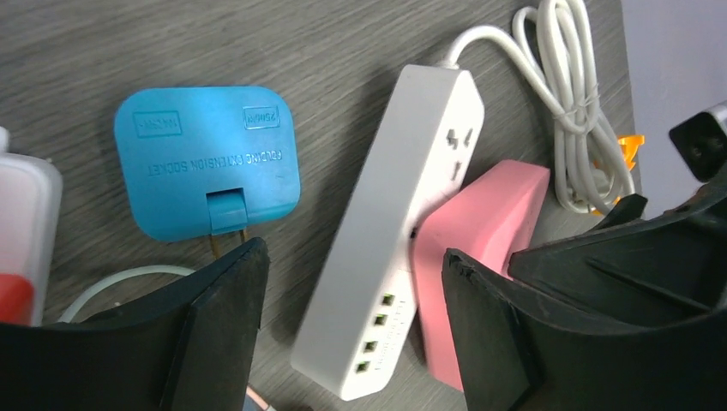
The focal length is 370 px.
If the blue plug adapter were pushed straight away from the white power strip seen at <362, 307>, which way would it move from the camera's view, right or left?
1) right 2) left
2)

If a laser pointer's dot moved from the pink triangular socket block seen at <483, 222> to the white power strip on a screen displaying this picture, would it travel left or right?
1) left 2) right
1)

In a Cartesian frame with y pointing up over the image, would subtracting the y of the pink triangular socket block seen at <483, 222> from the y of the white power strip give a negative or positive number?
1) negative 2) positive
1)

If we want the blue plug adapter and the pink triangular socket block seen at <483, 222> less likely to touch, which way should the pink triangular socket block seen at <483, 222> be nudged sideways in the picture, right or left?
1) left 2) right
2)

